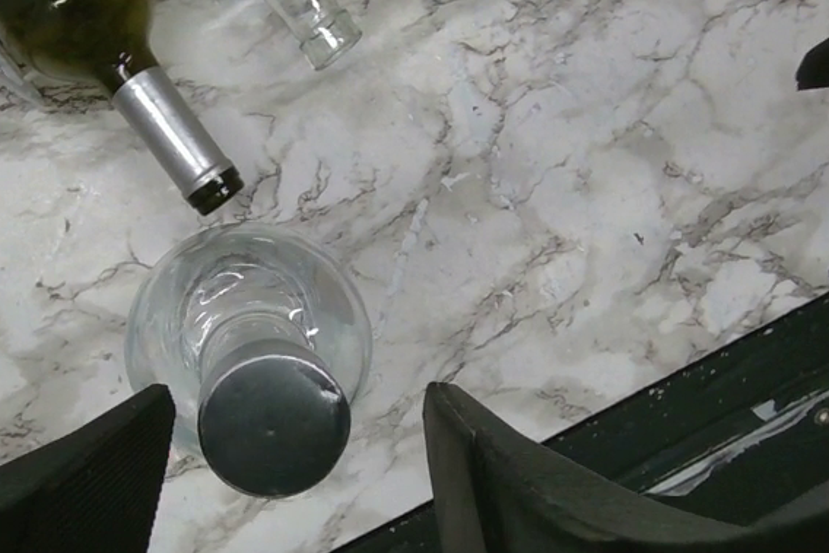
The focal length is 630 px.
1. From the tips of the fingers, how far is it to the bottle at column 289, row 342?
Approximately 1.6cm.
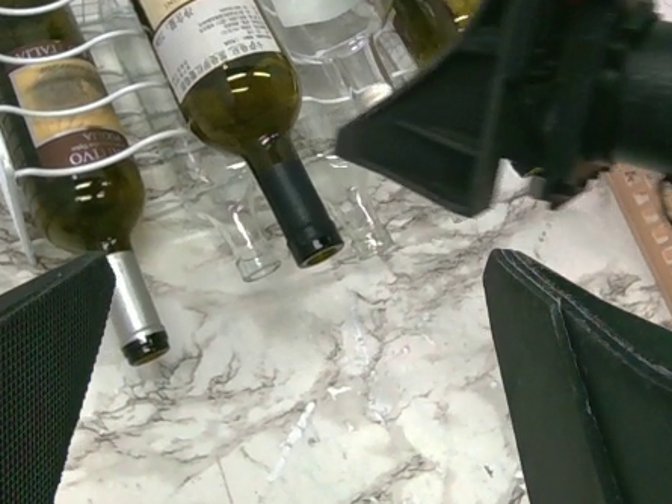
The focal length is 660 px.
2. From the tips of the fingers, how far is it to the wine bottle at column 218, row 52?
Approximately 24.2cm.
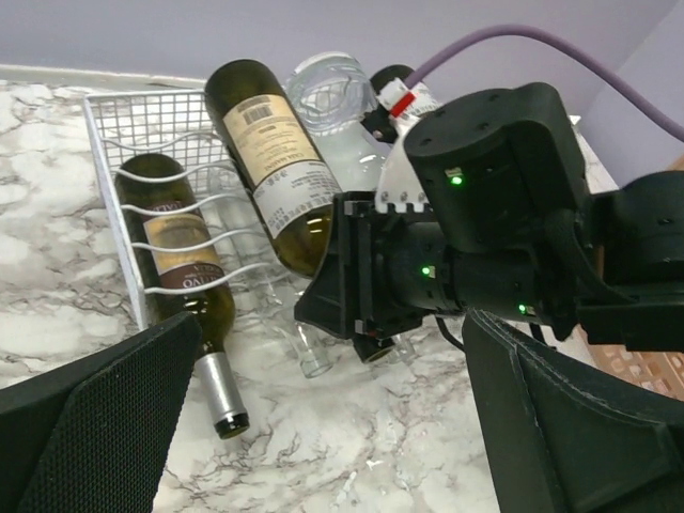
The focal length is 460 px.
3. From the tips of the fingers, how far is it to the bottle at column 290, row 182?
Approximately 24.3cm.
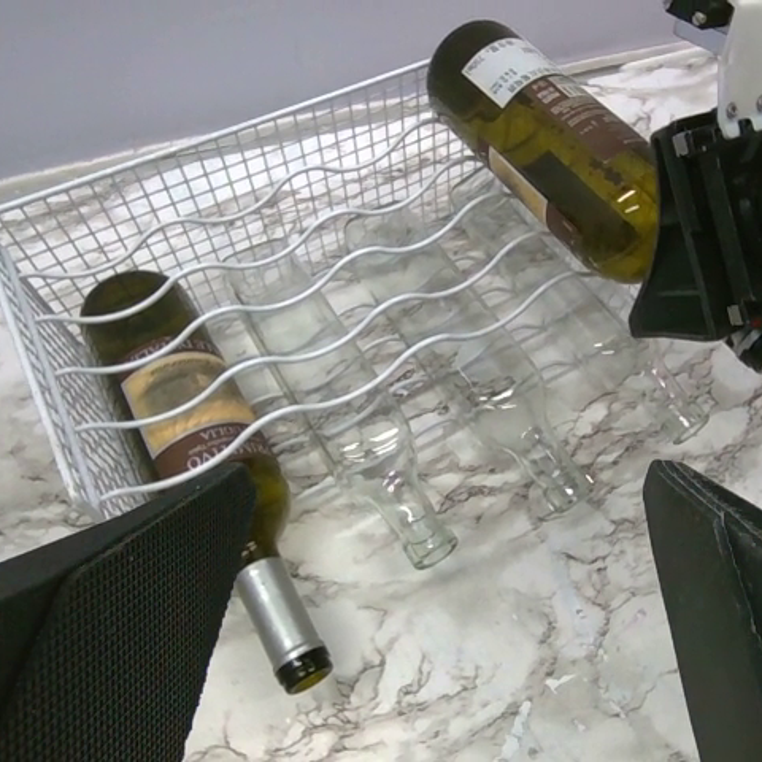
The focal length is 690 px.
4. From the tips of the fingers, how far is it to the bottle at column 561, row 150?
Approximately 28.7cm.
